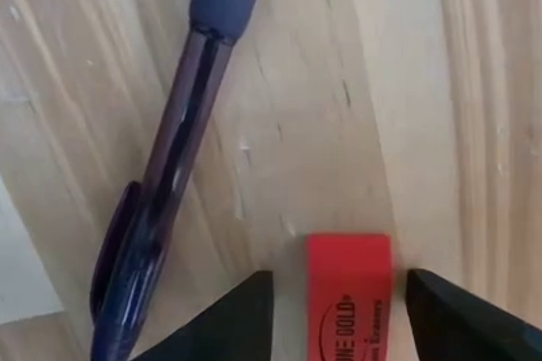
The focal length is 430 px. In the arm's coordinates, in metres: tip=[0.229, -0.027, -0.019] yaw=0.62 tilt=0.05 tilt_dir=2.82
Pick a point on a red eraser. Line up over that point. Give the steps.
Red eraser: pixel (350, 270)
Spot straight below the gripper: (349, 287)
Error right in the picture ≈ -0.001 m
Error up in the picture ≈ 0.008 m
Picture right, in the arm's axes = (cos(yaw), sin(yaw)) = (cos(0.62), sin(0.62)) = (0.814, 0.581)
Picture up, in the arm's axes = (-sin(yaw), cos(yaw)) = (-0.581, 0.814)
Move = error right × picture right + error up × picture up = -0.001 × (0.814, 0.581) + 0.008 × (-0.581, 0.814) = (-0.005, 0.006) m
Target = tip + move = (0.229, -0.027) + (-0.005, 0.006) = (0.224, -0.021) m
Distance to move = √((-0.005)² + 0.006²) = 0.008 m
Lined up before moving (within 0.02 m)? 0.008 < 0.02, so yes
